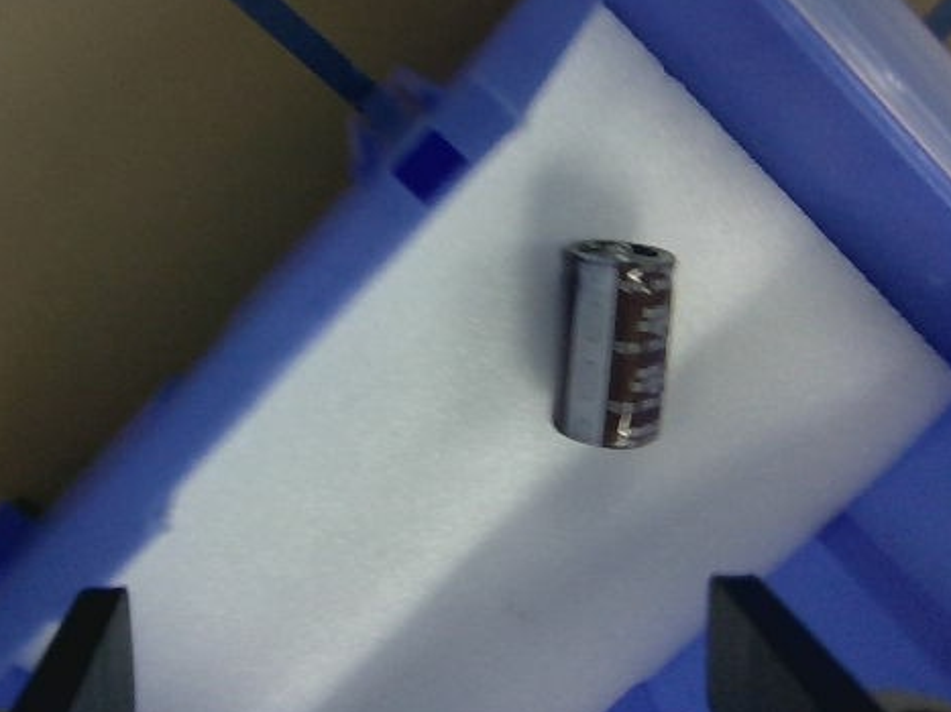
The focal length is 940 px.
Set the gripper width for the capacitor: how wide is it (meters)? Leave out the unit.
Answer: 0.030
Quick question, how long is the capacitor (meters)? Leave out the unit.
Answer: 0.064
